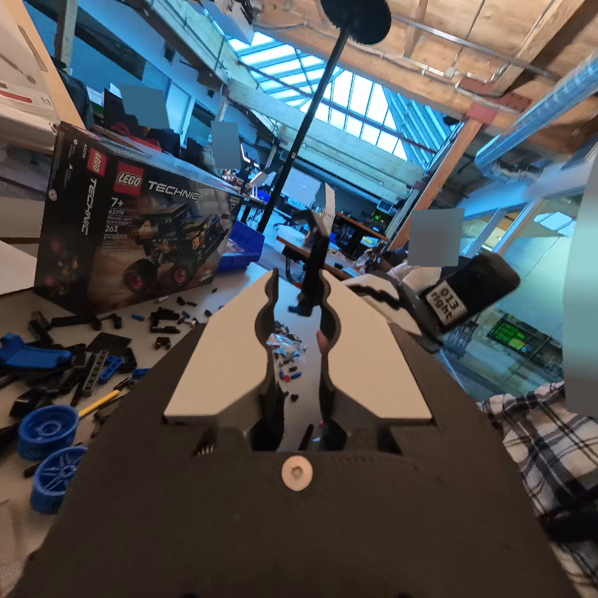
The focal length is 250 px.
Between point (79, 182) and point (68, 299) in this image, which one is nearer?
point (79, 182)

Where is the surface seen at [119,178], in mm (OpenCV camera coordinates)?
(-179, -120, 250)

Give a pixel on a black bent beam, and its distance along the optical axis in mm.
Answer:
(315, 258), 144 mm

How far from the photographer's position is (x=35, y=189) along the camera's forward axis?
2202 mm

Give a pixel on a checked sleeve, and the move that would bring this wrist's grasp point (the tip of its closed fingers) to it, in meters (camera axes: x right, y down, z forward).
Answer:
[533,437], offset (0.274, 0.176, 0.141)

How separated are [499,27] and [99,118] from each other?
4.711m

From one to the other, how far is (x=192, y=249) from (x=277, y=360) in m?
0.230

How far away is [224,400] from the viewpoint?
6.7cm

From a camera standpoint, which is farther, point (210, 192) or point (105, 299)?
point (210, 192)

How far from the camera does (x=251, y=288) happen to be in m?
0.115

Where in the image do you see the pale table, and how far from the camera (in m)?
[19, 310], 0.267 m

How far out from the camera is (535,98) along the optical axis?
3.140 m

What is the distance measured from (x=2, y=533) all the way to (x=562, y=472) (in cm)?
42.2

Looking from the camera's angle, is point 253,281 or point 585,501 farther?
point 253,281

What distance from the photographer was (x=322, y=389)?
7.5 cm

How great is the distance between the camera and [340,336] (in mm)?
87

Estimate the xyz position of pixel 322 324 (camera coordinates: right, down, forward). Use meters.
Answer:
(0.010, 0.011, 0.108)

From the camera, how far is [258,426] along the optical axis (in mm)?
269

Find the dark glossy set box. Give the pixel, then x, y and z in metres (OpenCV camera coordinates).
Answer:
[129,233], at (-0.197, -0.077, 0.293)

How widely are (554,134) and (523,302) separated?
228.0 cm

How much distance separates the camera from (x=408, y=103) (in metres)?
4.779
